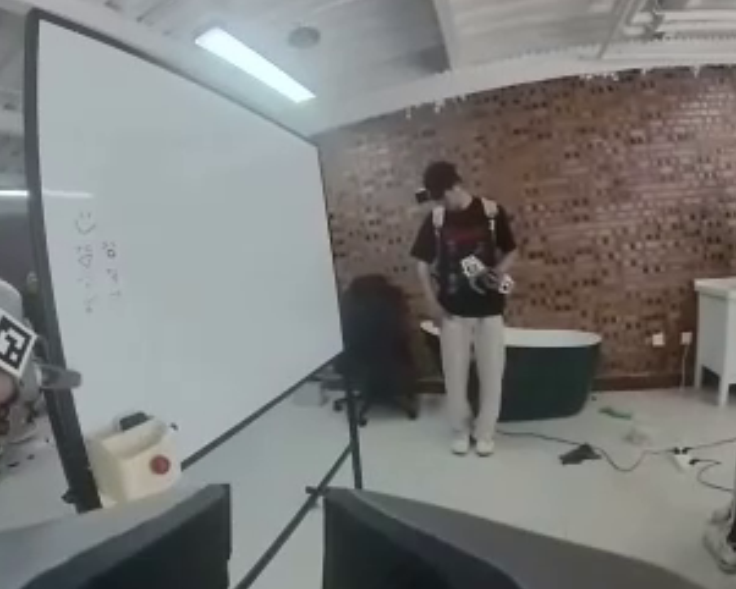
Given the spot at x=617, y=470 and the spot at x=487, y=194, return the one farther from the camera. spot at x=487, y=194
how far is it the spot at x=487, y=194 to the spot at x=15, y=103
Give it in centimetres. 364
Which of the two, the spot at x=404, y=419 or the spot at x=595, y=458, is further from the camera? spot at x=404, y=419
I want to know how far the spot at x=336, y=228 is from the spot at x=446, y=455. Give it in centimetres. 199
